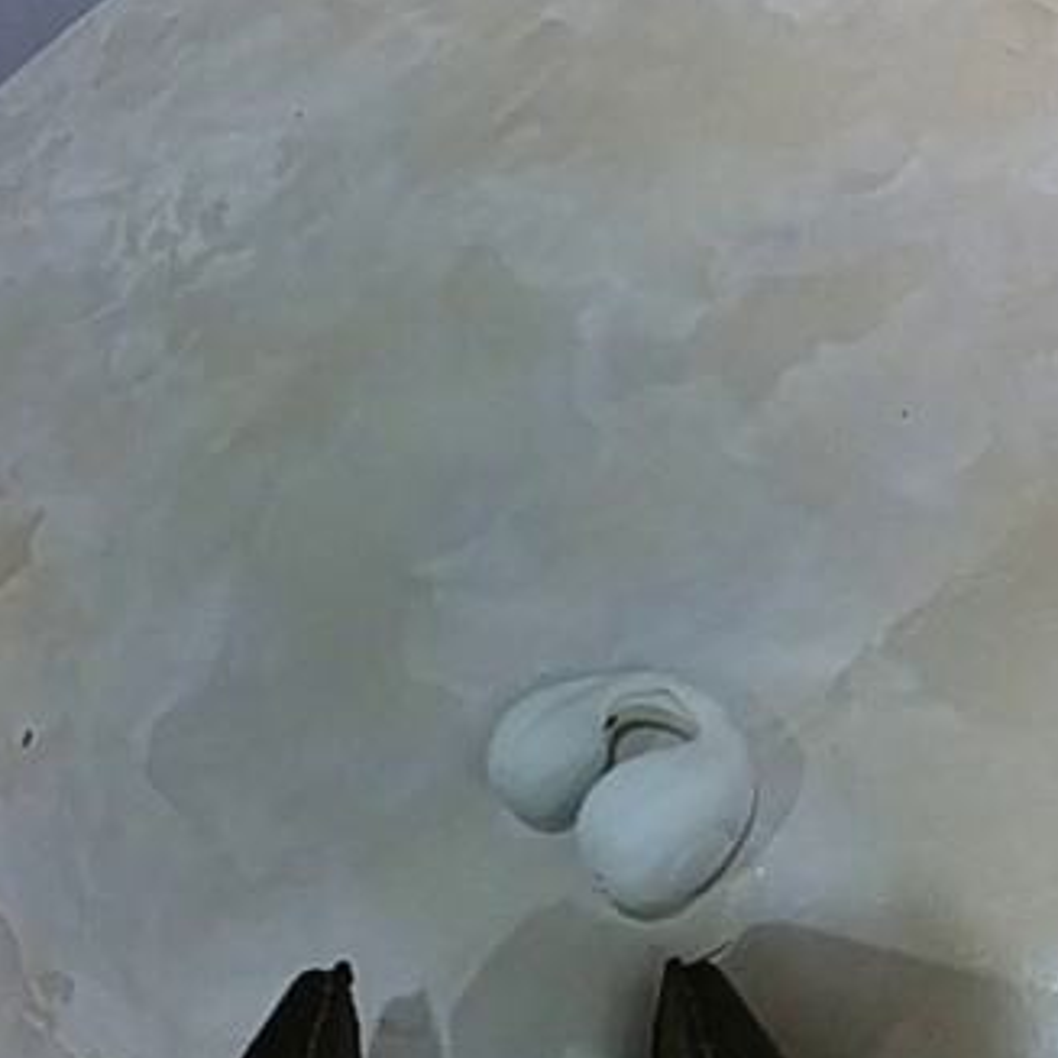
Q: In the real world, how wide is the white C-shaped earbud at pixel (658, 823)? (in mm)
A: Around 20 mm across.
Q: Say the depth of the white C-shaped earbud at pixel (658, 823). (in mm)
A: Depth: 106 mm.
